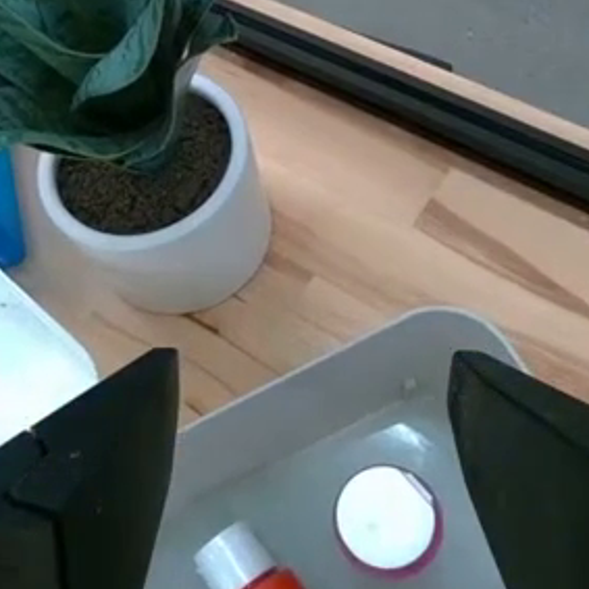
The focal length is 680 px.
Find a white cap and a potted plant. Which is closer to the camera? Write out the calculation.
White cap: at (236, 560), depth ≈ 25.5 cm
Potted plant: at (55, 57), depth ≈ 20.4 cm
Compare the depths: 20.4 < 25.5
Closer: potted plant
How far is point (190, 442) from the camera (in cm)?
23.9
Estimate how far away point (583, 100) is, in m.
1.347
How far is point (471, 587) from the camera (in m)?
0.262
